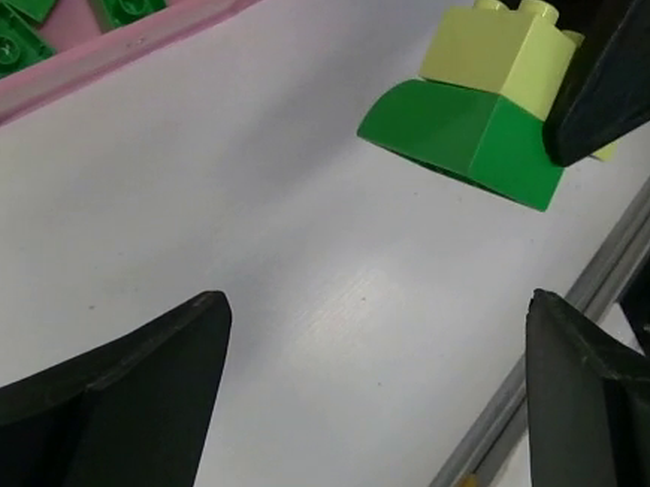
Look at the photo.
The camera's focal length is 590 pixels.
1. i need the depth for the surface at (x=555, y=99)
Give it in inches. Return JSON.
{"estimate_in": 5.3}
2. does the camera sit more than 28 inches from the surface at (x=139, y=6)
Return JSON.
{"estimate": false}
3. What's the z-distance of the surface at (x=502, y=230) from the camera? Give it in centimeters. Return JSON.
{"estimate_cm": 45.6}
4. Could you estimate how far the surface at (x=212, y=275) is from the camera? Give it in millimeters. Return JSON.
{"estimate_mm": 339}
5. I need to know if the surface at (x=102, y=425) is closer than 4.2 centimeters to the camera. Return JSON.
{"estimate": false}
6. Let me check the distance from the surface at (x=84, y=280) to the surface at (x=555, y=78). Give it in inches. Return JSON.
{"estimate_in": 9.9}
